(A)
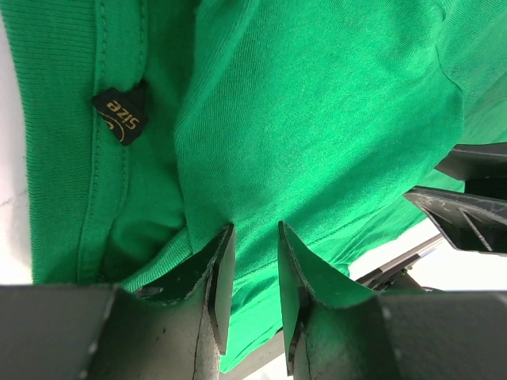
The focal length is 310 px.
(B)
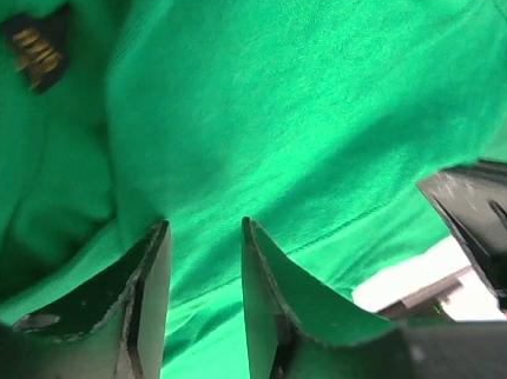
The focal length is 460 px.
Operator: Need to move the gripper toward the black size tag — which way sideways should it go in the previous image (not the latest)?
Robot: left
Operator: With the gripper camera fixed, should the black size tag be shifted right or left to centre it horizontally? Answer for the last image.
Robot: right
